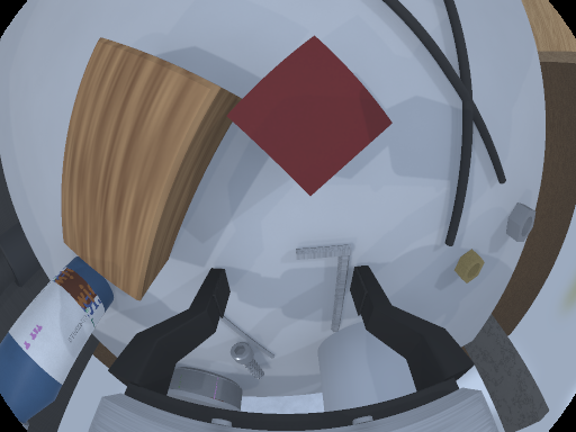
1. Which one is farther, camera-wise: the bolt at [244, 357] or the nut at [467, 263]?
The bolt.
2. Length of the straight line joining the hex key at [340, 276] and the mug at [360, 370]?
62 mm.
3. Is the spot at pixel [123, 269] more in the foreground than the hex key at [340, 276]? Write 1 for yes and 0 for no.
1
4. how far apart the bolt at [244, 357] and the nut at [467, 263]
159 mm.
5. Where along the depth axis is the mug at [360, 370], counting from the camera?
93 mm.
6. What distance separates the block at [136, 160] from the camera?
44 mm.
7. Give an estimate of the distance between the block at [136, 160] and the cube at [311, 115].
46 mm.
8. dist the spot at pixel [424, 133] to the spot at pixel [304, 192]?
61 mm.
